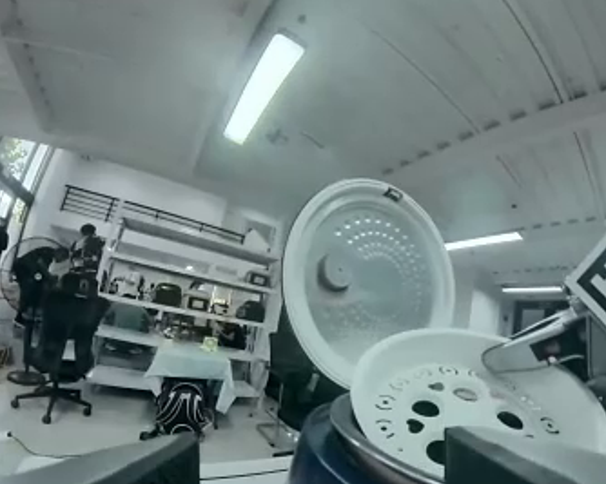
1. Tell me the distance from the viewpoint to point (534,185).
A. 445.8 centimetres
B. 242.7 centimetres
B. 242.7 centimetres
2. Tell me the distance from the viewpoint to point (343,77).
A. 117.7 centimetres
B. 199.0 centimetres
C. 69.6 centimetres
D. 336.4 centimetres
B. 199.0 centimetres
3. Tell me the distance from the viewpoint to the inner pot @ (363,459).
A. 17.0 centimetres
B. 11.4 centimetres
B. 11.4 centimetres
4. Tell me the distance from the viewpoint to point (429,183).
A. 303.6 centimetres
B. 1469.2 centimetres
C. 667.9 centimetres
A. 303.6 centimetres
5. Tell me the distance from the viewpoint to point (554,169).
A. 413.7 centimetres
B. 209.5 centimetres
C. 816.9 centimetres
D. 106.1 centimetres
B. 209.5 centimetres
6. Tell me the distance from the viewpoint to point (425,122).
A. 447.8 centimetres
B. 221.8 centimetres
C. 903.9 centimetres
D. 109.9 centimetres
B. 221.8 centimetres
